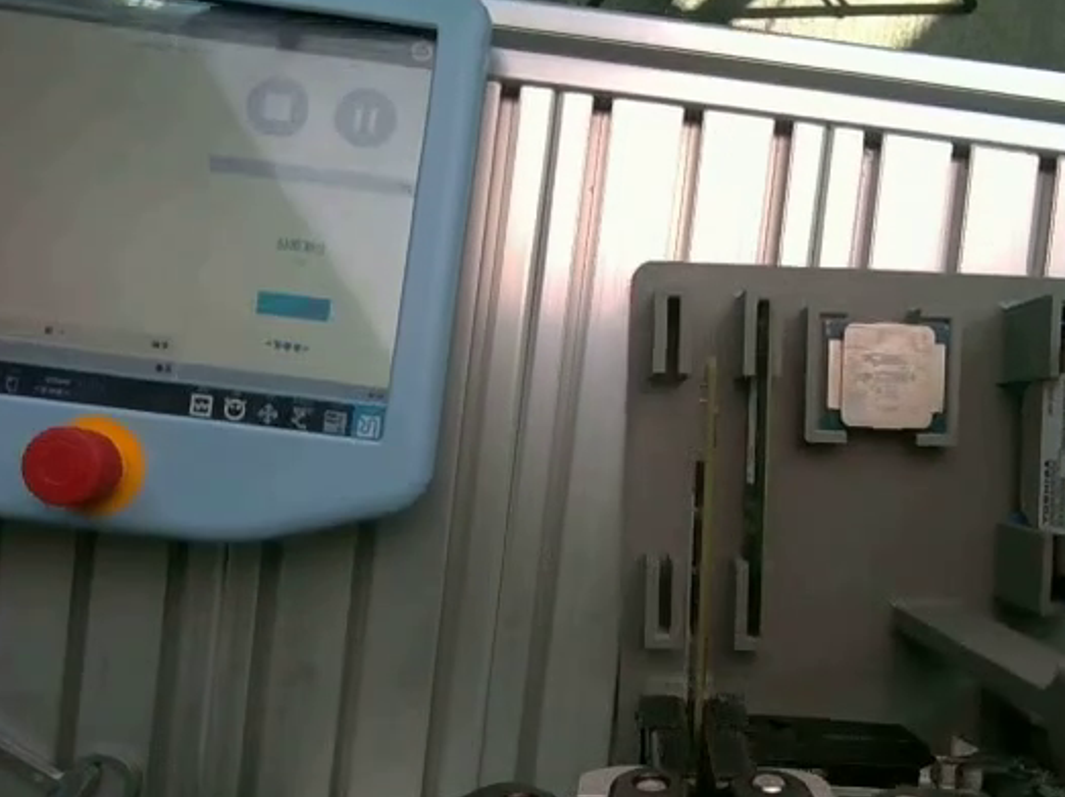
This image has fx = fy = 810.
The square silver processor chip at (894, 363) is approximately 4 centimeters in width.
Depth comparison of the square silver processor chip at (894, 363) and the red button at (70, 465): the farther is the square silver processor chip.
